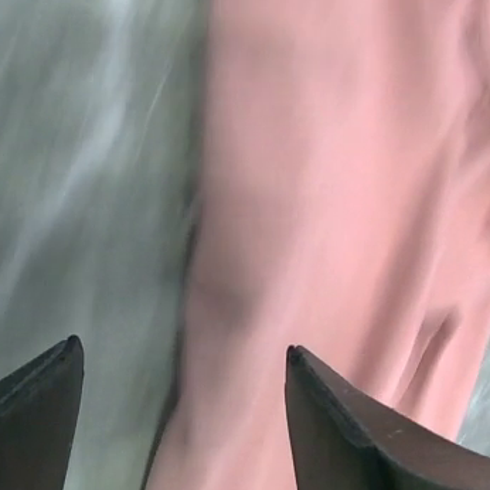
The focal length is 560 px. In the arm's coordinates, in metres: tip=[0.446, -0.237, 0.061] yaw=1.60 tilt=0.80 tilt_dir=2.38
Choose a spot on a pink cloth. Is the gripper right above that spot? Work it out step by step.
Pink cloth: pixel (381, 186)
Where the gripper would land: (106, 303)
Error right in the image ≈ 0.118 m
Error up in the image ≈ 0.031 m
Image right, in the arm's axes = (cos(yaw), sin(yaw)) = (cos(1.60), sin(1.60)) = (-0.029, 1.000)
Image up, in the arm's axes = (-sin(yaw), cos(yaw)) = (-1.000, -0.029)
Move = error right × image right + error up × image up = 0.118 × (-0.029, 1.000) + 0.031 × (-1.000, -0.029) = (-0.034, 0.117) m
Target = tip + move = (0.446, -0.237) + (-0.034, 0.117) = (0.412, -0.120) m
Distance to move = √((-0.034)² + 0.117²) = 0.122 m
Lined up (within 0.02 m)? 0.122 ≥ 0.02, so no
